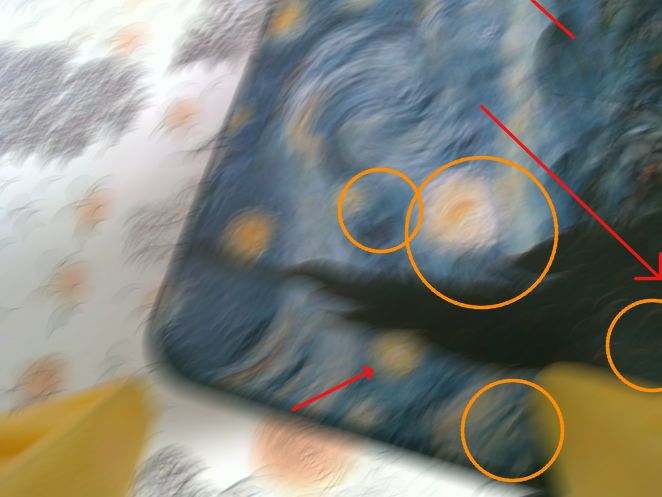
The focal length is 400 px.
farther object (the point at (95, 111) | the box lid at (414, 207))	point at (95, 111)
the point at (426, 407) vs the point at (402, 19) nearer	point at (426, 407)
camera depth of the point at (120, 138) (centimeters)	20
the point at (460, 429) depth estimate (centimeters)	9
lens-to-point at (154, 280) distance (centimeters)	18
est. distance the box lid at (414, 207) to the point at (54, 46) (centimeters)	23
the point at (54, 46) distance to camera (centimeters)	22
